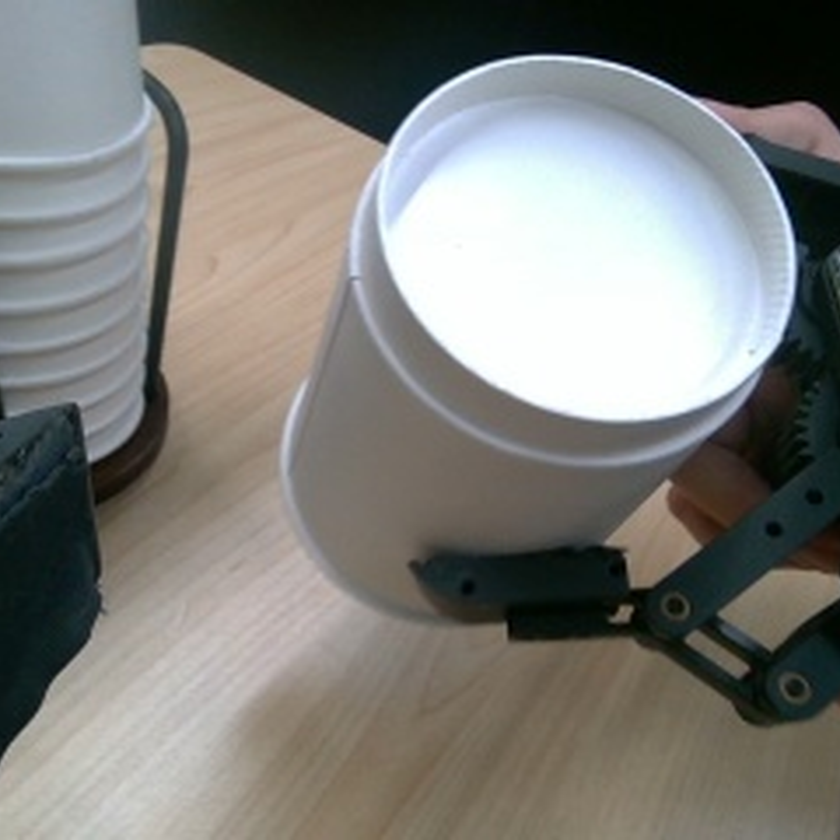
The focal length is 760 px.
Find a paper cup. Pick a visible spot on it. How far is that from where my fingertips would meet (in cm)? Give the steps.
Where the fingertips would meet: at (459, 433), depth ≈ 11.2 cm
Paper cup: at (558, 309), depth ≈ 11.8 cm
Forward = object depth - fingertip depth = 11.8 - 11.2 = 0.6 cm
Right of the fingertips ≈ 1.6 cm
Down from the fingertips ≈ -1.9 cm
Straight-line distance = √(forward² + right² + down²) = √(0.6² + 1.6² + (-1.9)²) = 2.6 cm
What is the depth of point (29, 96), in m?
0.182
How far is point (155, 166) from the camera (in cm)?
45.9
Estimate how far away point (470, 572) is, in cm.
13.9
